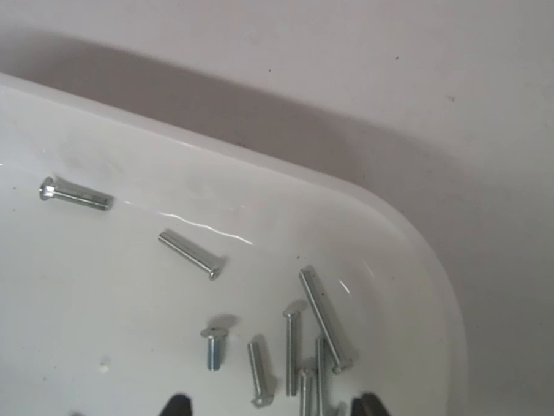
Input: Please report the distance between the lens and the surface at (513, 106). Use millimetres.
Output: 234
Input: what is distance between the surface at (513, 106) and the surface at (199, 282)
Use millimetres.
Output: 194
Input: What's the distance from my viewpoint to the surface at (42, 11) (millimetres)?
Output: 224
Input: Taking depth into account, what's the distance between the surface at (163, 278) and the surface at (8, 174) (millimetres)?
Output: 90
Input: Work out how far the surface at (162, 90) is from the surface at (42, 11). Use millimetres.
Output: 85
